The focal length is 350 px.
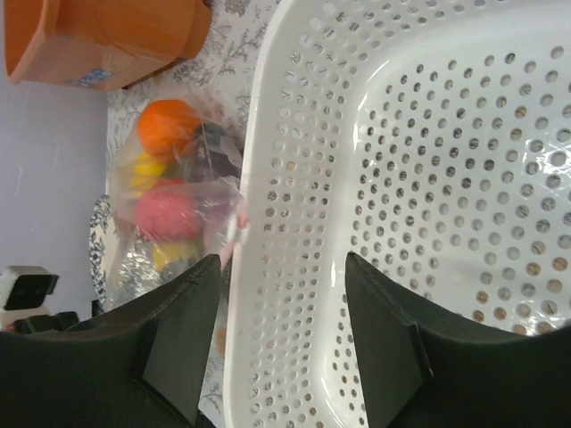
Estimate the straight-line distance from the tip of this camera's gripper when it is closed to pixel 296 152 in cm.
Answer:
12.2

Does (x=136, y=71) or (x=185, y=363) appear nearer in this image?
(x=185, y=363)

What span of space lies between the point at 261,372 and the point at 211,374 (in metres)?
0.198

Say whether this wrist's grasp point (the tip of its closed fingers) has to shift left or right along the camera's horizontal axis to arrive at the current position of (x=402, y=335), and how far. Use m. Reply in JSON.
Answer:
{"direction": "right", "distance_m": 0.027}

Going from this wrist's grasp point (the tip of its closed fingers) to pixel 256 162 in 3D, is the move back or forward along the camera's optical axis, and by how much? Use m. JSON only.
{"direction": "forward", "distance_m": 0.084}

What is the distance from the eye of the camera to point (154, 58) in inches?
17.09

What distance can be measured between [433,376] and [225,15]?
0.443m

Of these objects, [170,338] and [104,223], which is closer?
[170,338]

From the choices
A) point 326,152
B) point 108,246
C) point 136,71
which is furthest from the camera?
point 108,246

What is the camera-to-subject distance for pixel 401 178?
247 millimetres

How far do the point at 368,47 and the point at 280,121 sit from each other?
0.259 ft

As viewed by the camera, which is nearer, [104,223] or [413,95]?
[413,95]

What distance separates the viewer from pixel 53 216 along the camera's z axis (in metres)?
0.709

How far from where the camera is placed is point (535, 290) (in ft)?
0.615

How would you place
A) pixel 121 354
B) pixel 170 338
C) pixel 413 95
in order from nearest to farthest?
1. pixel 121 354
2. pixel 170 338
3. pixel 413 95

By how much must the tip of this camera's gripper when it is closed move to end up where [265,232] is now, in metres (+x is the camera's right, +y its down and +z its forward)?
(-0.013, -0.009, 0.100)

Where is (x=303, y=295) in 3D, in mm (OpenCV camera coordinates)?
(14, 62, 281)

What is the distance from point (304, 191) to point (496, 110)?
131 mm

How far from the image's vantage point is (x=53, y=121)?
685mm

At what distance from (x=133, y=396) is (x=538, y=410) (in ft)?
0.212

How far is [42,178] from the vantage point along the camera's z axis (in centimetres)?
68.7

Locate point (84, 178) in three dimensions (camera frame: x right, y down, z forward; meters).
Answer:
(-0.428, -0.083, 0.738)

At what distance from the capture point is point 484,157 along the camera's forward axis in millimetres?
205

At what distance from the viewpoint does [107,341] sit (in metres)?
0.058

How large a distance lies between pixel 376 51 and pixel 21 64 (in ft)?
1.494

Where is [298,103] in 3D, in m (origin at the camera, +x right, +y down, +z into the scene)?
(0.009, -0.079, 0.243)

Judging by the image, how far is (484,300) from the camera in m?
0.209
